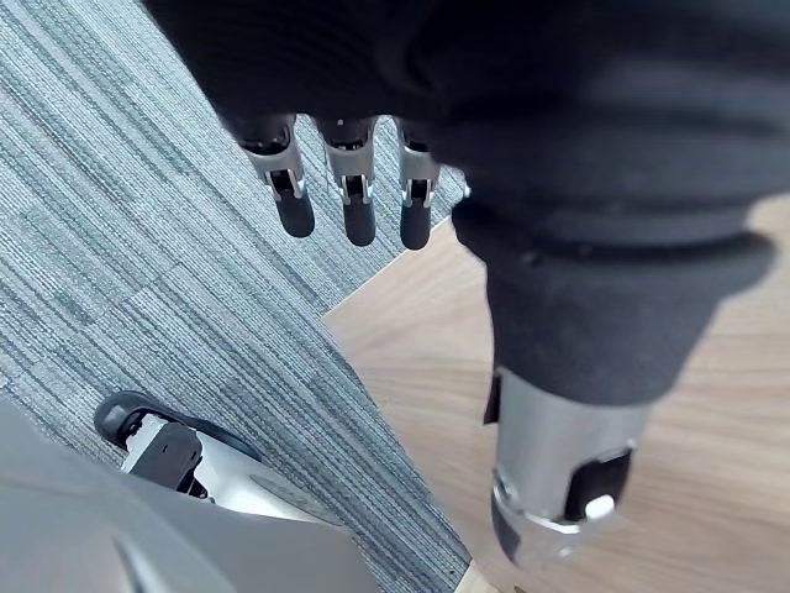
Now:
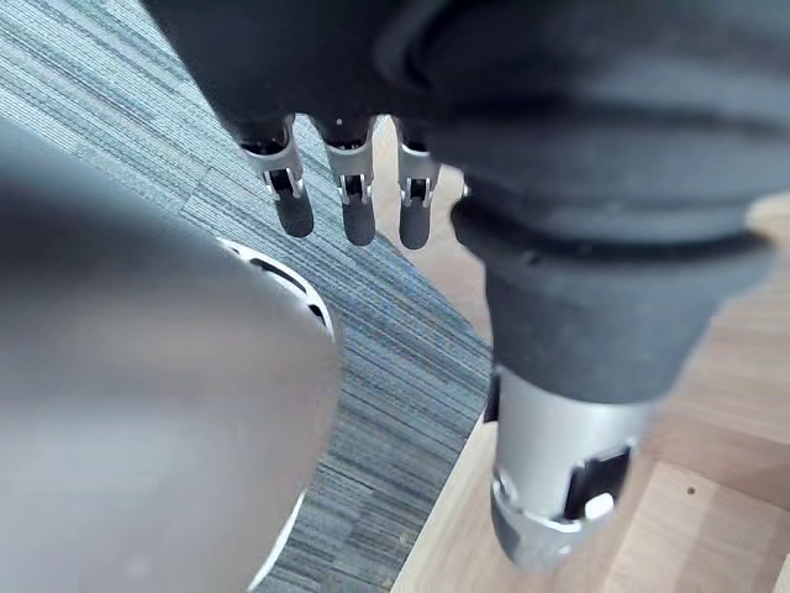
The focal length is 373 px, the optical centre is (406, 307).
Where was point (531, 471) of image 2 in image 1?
on the gripper
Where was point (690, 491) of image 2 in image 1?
out of view
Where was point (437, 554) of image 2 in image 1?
out of view
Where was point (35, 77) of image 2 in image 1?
[13, 131]
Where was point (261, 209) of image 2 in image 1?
[221, 318]
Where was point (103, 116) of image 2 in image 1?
[73, 186]
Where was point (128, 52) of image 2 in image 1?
[131, 134]
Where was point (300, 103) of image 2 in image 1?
on the gripper
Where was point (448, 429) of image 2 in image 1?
out of view
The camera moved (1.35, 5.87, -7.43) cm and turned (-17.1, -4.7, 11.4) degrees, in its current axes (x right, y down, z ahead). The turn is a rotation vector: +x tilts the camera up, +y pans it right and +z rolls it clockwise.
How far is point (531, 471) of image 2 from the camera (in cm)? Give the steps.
In image 1: it moves with the camera, so can't triangulate
Depth by eye ~ 6.3 cm
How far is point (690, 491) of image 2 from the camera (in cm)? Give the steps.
In image 1: out of view, so can't triangulate
Depth by eye ~ 64.0 cm
